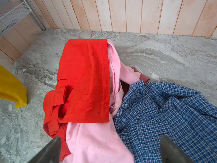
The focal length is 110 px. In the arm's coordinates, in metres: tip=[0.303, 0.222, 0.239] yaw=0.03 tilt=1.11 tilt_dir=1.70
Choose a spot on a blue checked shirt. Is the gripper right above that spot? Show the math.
Blue checked shirt: pixel (173, 112)
Where the gripper would land: (124, 154)
Gap right in the picture ≈ 0.109 m
Gap up in the picture ≈ 0.068 m
Picture right, in the arm's axes = (cos(yaw), sin(yaw)) = (cos(0.03), sin(0.03)) = (1.000, 0.030)
Picture up, in the arm's axes = (-sin(yaw), cos(yaw)) = (-0.030, 1.000)
Move = gap right * picture right + gap up * picture up = 0.109 * (1.000, 0.030) + 0.068 * (-0.030, 1.000) = (0.107, 0.071) m
Goal = tip + move = (0.303, 0.222) + (0.107, 0.071) = (0.410, 0.293) m
Length of the move = sqrt(0.107^2 + 0.071^2) = 0.128 m
Lined up (within 0.02 m)? 0.128 >= 0.02, so no
